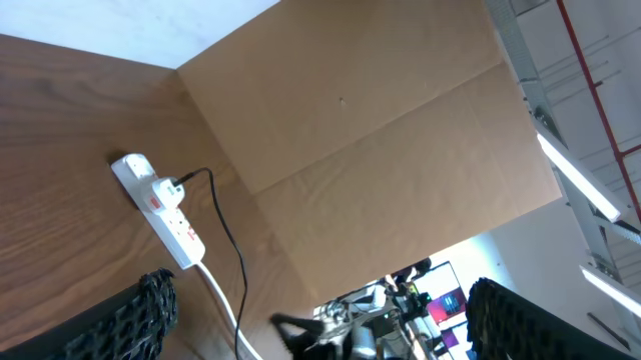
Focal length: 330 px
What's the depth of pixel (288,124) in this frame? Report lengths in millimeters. Around 890 mm.
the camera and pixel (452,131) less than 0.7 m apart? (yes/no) No.
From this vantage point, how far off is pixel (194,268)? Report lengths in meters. Around 0.574 m.
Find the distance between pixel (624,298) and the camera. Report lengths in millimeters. Around 2752 mm.
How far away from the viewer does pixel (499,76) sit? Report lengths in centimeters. Around 81.6 cm.
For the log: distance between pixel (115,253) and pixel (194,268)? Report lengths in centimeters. Around 16.1 cm.
